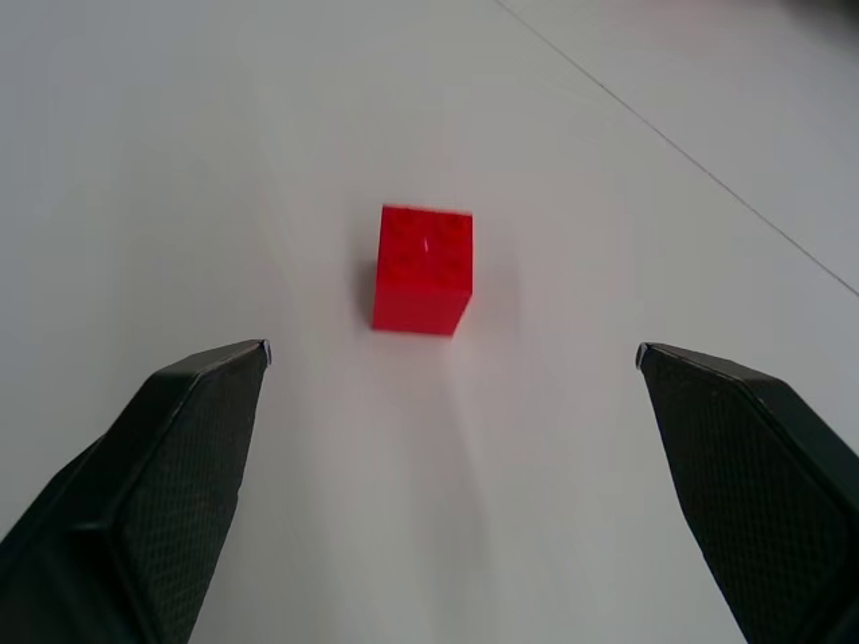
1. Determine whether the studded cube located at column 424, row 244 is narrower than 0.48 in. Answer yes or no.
No
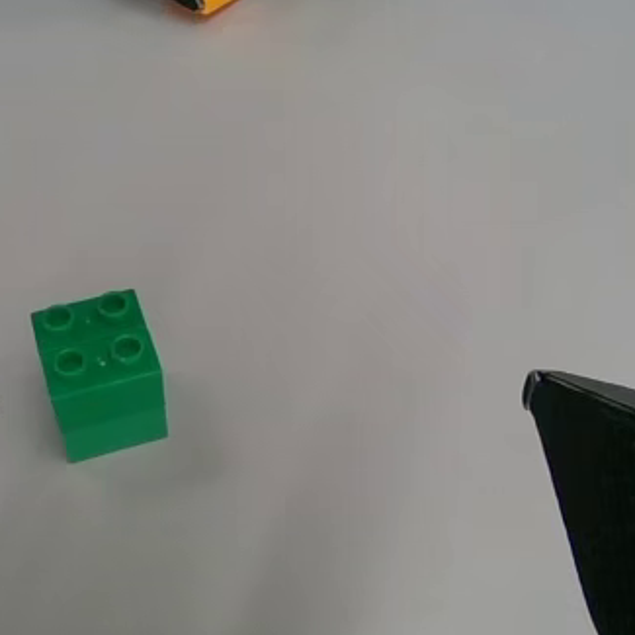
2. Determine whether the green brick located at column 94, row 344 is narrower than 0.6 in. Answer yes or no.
No
